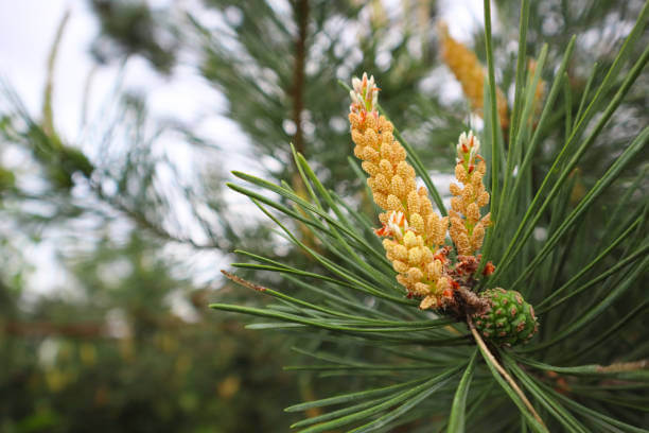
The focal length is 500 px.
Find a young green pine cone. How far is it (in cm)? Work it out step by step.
Location: (506, 317)
Edges: (480, 296), (533, 333)
Apparent span = sqrt((533 - 480)**2 + (333 - 296)**2) = 65 px
Physical span ~ 2.1 cm
Depth = focal length * physical span / apparent span = 500 * 2.1 / 65 = 16.2 cm
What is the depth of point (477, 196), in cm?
16.2
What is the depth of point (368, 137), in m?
0.15
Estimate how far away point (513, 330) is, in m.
0.16
